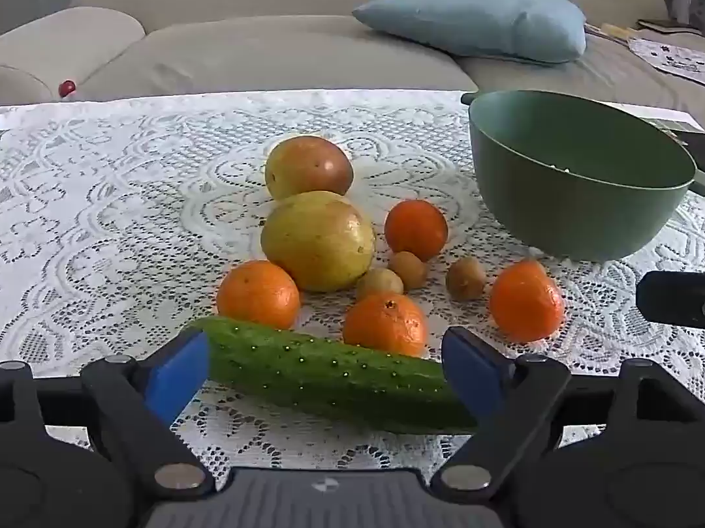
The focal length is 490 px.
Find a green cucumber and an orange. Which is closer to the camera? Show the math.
Green cucumber: pixel (403, 394), depth ≈ 20.1 cm
Orange: pixel (258, 291), depth ≈ 25.9 cm
Depths: 20.1 < 25.9
Closer: green cucumber
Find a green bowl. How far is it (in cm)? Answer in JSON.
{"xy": [577, 176], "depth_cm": 27.2}
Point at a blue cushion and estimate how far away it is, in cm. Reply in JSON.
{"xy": [457, 17], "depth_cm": 82.8}
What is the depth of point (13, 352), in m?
0.253
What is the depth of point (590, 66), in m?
0.836
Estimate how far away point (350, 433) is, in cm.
22.1
